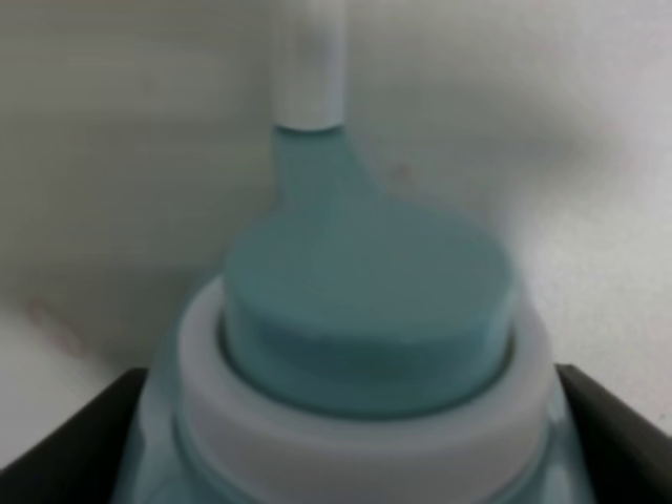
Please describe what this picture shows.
A blurry close-up shows a rounded teal and white object with a narrow white-ended extension, set against a pale surface, with dark shapes at the lower left and right edges.
please estimate depth for the spot at column 74, row 30
10.4 centimetres
Estimate depth: the spot at column 296, row 200.
11.7 centimetres
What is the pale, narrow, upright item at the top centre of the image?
A white, rod-like part
Tell me: the point at column 310, row 63 or the spot at column 613, row 342, which is nearer the camera?
the point at column 310, row 63
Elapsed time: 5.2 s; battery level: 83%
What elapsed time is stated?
The stated elapsed time is 5.2 s.
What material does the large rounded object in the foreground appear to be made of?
It appears to be made of plastic.
